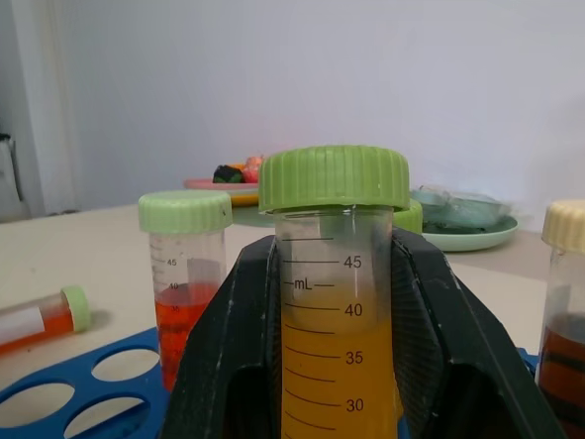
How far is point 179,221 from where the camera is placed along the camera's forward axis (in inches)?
5.19

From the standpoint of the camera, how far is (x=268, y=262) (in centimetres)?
8.3

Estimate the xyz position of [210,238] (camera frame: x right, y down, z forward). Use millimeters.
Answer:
(-30, 7, 142)

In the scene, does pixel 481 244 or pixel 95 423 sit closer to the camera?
pixel 95 423

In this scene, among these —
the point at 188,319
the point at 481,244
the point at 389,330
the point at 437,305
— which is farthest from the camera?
the point at 481,244

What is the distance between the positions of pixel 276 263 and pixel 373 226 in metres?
0.02

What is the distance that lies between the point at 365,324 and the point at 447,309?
0.02 metres

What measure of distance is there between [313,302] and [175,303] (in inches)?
2.90

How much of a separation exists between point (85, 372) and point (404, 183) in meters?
0.15

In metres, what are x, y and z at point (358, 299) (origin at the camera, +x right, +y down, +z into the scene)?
(0.014, 0.017, 0.085)

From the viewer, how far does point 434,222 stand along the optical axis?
1.540ft

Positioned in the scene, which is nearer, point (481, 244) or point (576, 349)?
point (576, 349)

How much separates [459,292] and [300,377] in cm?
4.0

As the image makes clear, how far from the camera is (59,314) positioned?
268 millimetres

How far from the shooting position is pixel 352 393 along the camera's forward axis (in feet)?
0.28

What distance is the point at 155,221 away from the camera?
133 mm

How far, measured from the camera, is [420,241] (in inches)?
3.55

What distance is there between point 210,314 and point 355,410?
1.66 inches

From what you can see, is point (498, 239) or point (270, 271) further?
point (498, 239)

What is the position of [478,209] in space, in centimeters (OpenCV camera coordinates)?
(22.5, -1.2, 47.4)

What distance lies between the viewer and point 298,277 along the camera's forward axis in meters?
0.09

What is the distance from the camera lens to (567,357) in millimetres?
121

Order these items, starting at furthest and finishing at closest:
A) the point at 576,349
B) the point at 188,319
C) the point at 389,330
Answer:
the point at 188,319 → the point at 576,349 → the point at 389,330
